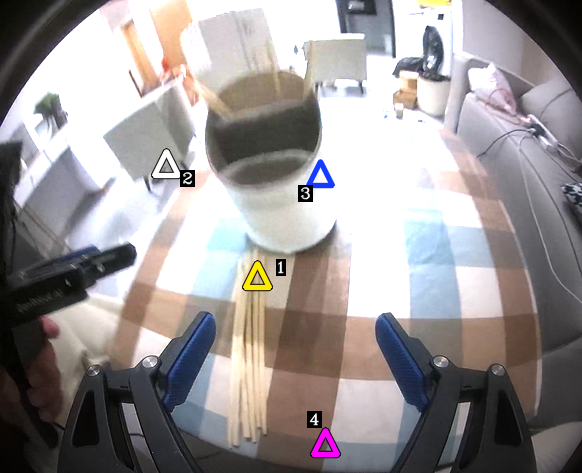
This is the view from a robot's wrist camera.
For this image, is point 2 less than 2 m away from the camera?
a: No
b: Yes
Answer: b
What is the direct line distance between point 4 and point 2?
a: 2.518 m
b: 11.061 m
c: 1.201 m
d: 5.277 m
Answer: c
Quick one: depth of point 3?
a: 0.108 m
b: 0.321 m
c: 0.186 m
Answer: c
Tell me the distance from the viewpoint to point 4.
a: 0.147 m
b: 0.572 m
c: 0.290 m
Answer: a
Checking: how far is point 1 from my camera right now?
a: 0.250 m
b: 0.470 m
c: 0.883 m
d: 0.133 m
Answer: a
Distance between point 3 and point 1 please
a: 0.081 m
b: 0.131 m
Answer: b
